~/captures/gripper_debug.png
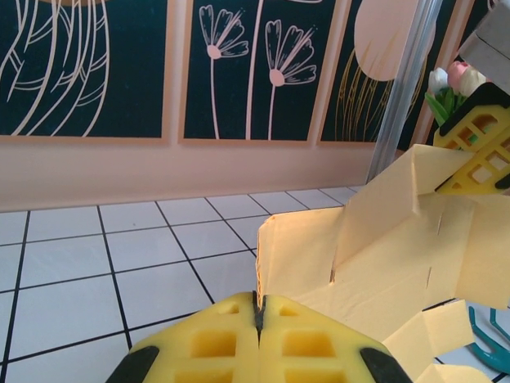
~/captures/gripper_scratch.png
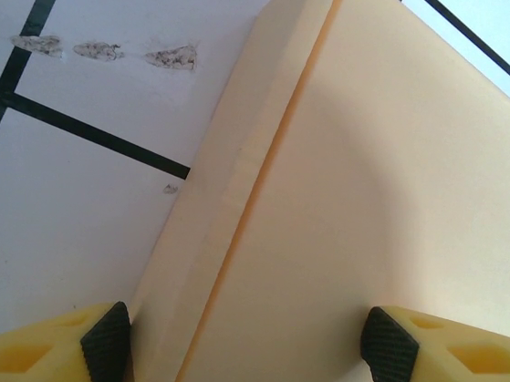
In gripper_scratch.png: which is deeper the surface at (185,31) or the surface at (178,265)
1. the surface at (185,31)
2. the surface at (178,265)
1.
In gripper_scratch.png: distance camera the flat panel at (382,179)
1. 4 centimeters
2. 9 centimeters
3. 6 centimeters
2.
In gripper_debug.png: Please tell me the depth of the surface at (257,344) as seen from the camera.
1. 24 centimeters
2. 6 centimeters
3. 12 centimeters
2.
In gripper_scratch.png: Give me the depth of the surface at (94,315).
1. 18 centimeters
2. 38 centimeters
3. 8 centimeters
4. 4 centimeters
3.
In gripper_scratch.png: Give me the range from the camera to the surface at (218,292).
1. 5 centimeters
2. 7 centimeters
2.
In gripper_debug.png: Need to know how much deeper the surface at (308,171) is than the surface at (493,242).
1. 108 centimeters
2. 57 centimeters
2.
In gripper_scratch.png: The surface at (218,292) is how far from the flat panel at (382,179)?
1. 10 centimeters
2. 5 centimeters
2.
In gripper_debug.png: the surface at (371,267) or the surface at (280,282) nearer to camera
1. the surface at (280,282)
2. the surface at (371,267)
1.
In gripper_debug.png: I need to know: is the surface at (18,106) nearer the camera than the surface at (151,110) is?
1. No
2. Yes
2.
